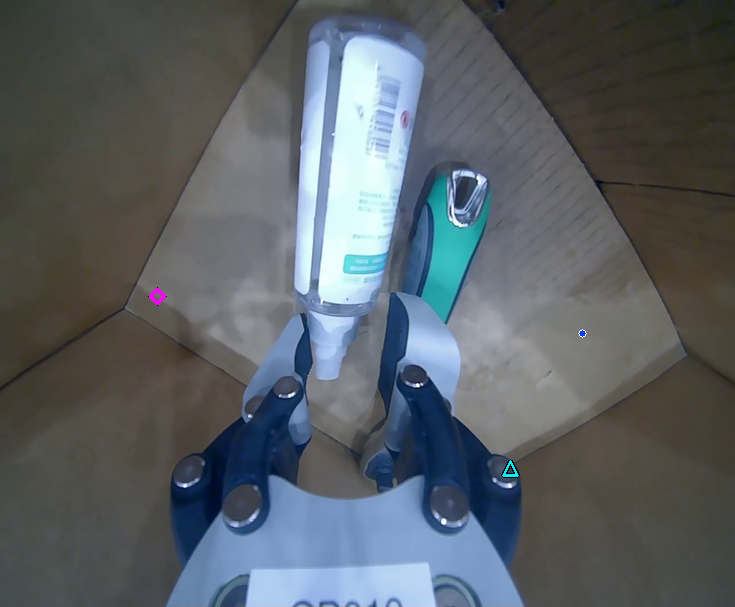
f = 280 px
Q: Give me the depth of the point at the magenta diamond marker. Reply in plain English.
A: Estimated at 0.160 m.
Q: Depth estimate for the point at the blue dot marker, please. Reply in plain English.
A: Approximately 0.164 m.
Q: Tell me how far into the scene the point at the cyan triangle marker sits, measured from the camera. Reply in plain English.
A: Estimated at 0.068 m.
